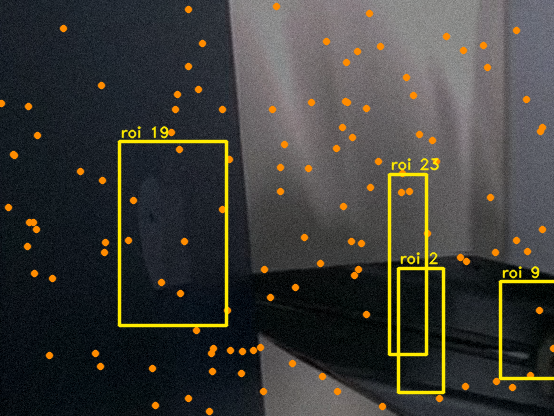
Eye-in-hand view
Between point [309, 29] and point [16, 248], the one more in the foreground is point [16, 248].
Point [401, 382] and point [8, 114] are 9 cm apart.
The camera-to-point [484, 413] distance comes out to 13 cm.
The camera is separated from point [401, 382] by 13 cm.
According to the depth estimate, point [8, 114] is 6 cm from the camera.
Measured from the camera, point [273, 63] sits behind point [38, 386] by 10 cm.
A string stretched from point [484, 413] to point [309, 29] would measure 9 cm.
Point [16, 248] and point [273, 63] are 11 cm apart.
